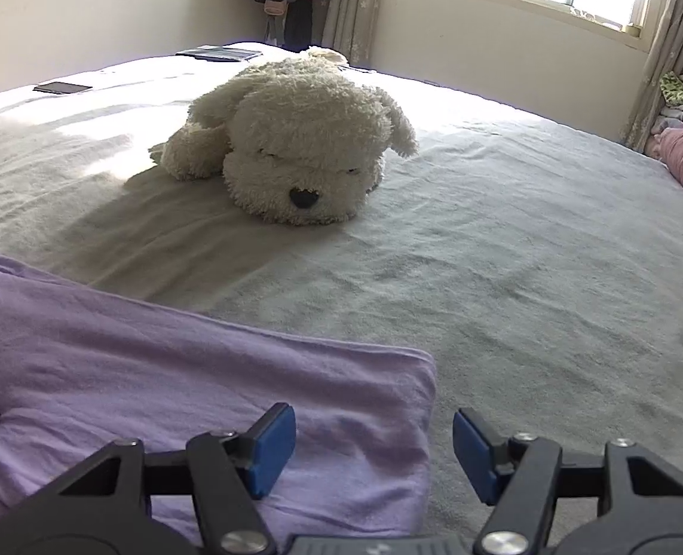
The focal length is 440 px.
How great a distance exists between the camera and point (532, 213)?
42.3cm

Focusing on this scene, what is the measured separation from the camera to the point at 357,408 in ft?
0.569

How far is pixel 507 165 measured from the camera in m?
0.573

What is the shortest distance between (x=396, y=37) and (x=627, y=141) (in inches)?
51.00

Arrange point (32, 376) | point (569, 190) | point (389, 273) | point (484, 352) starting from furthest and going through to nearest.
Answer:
point (569, 190), point (389, 273), point (484, 352), point (32, 376)

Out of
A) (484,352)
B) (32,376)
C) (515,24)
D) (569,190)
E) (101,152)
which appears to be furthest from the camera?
(515,24)

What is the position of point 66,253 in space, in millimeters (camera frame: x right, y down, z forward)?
(-189, -20, 264)

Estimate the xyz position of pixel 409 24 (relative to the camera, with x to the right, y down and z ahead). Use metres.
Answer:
(0.333, -1.355, 2.084)

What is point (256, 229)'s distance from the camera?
31.2cm

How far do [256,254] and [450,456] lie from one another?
173mm

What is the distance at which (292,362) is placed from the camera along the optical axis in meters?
0.190

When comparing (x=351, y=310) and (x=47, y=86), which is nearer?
(x=351, y=310)

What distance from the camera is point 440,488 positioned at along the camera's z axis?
15.9 centimetres

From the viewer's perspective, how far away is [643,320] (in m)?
0.281

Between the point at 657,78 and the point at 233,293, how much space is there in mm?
2150

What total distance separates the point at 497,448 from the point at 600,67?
2300 millimetres

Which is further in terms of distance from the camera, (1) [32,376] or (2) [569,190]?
(2) [569,190]

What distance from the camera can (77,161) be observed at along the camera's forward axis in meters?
0.394

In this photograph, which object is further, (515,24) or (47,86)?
(515,24)

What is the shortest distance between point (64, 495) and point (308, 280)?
212 millimetres

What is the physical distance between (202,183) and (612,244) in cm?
40.1

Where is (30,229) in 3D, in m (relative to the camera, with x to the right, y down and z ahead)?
(-0.237, -0.040, 0.277)

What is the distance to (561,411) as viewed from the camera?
7.82 inches
